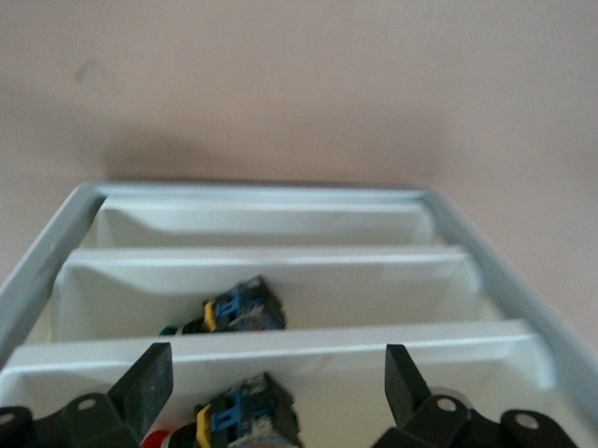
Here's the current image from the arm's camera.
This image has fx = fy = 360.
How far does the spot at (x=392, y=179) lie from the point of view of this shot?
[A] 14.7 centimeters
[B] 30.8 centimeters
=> [B]
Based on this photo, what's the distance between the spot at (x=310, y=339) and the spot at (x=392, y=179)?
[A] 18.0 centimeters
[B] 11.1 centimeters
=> [A]
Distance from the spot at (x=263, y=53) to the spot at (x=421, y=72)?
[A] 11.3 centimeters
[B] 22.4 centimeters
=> [A]
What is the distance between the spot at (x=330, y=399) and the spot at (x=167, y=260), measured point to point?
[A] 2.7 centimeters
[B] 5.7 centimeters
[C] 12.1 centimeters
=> [C]
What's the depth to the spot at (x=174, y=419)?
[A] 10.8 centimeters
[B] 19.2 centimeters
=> [B]
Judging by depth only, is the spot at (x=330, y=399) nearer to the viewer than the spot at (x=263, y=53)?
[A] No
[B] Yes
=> [B]
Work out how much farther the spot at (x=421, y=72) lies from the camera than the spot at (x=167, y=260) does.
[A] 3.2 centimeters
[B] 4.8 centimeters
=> [B]
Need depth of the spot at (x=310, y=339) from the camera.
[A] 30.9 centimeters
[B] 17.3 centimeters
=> [B]
